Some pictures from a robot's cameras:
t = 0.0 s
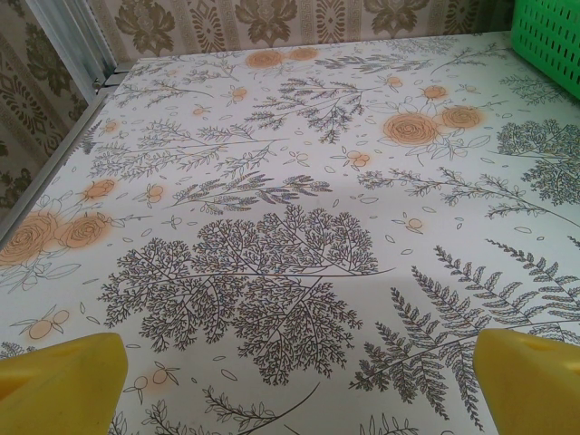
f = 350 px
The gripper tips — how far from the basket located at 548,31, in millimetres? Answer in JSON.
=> {"answer_mm": 324}
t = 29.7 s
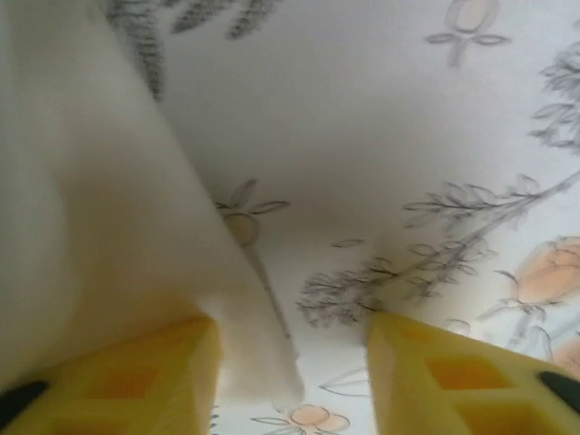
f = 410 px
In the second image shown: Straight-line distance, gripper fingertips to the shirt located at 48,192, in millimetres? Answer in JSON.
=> {"answer_mm": 58}
